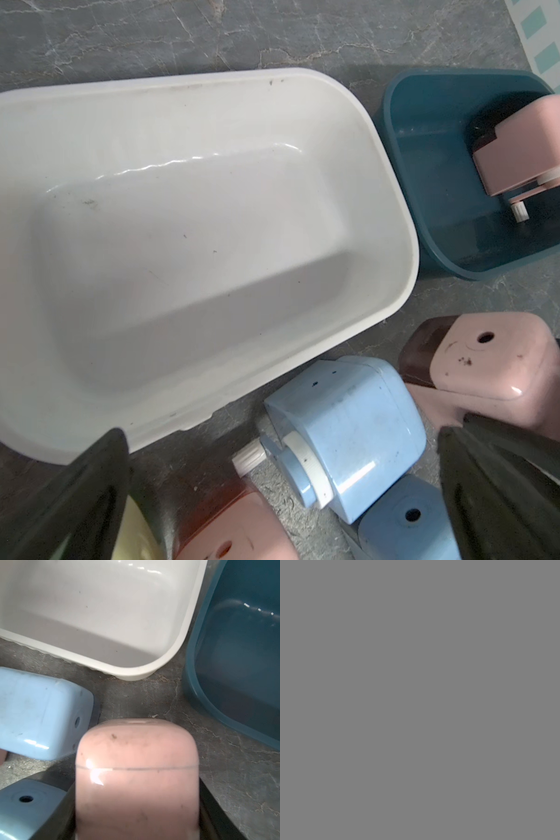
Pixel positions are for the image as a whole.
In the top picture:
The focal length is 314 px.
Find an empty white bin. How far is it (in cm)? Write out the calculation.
Position in the image: (117, 84)
Edges: (115, 81), (221, 407)
Span in the image = √((221 - 115)² + (407 - 81)²) = 343 px
Physical span ≈ 16.2 cm
Depth = focal length · physical span / span in the image = 314 · 16.2 / 343 = 14.8 cm
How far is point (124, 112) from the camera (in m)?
0.173
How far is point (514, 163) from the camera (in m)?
0.316
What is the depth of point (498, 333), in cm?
18.4
